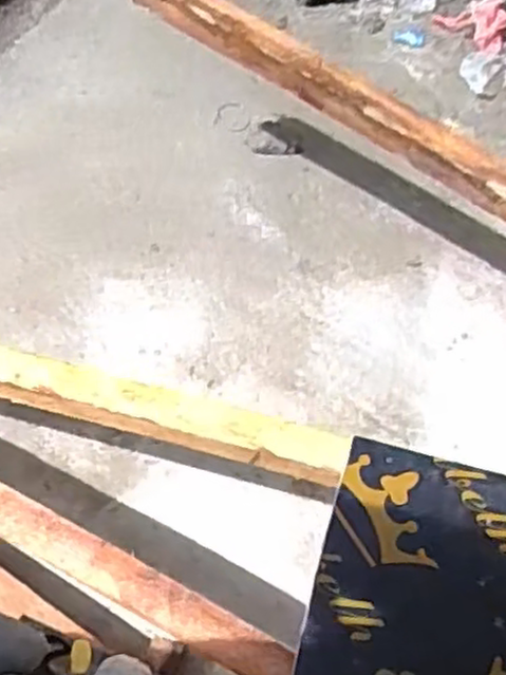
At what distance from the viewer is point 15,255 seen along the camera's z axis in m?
1.20

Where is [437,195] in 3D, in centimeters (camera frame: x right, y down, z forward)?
(27.4, -20.1, 126.5)

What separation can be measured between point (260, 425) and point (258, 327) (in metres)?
0.36

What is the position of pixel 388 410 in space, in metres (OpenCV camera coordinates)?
(0.188, 0.109, 1.113)

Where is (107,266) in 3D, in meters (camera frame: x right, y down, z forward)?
(-0.223, -0.099, 1.198)

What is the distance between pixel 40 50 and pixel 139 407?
2.744 ft

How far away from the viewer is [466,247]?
1.26 metres

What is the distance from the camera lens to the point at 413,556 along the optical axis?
749mm

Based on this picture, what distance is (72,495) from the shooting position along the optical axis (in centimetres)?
104.3

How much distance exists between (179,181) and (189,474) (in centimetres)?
48.5

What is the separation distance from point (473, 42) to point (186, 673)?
3.626 ft

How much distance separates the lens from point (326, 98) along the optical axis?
103.7cm

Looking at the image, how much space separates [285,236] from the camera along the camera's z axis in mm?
1238

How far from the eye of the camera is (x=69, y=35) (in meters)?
1.41

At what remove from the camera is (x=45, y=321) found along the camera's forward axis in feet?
3.75

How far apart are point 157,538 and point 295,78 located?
608mm

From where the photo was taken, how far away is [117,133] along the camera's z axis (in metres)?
1.32
